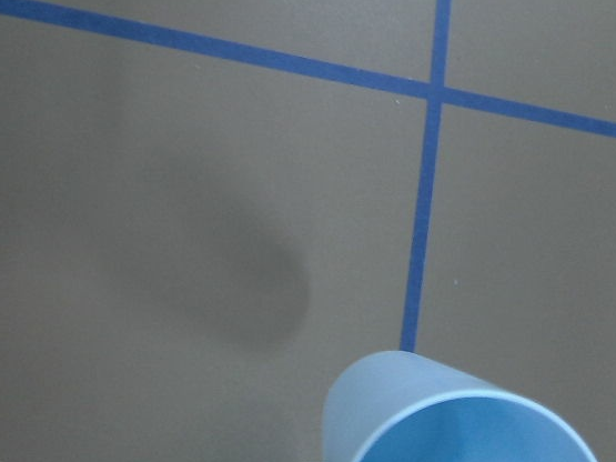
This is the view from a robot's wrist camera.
With the point at [354, 449] as zero, what's the depth of the point at [302, 158]?
Answer:
Around 13.0 cm
How much further from the lens than the point at [366, 206] is the point at [571, 419]?
Answer:
Around 4.7 cm
What's nearer the camera in this picture, the point at [313, 359] or the point at [40, 118]?
Answer:
The point at [40, 118]
What distance separates the point at [313, 359] from the point at [366, 206]?
Answer:
Around 9.3 cm
Range to the point at [427, 281]?
Answer:
Around 31.4 cm
